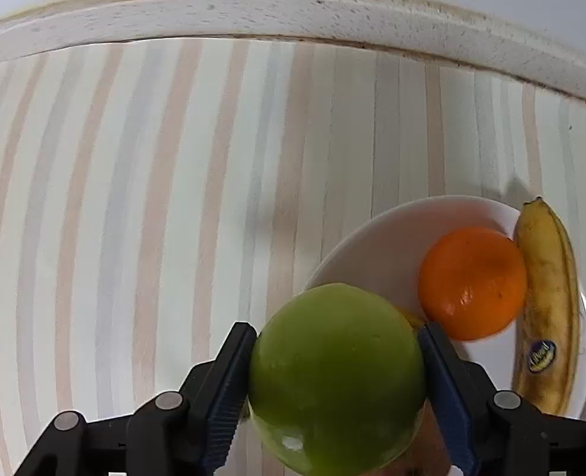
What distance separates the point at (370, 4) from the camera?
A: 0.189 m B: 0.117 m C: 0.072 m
A
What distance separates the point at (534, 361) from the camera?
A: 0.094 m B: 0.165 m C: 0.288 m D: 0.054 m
B
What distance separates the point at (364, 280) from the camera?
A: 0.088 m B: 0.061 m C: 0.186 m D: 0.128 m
C
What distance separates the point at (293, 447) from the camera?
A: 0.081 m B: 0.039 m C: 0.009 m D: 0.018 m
A
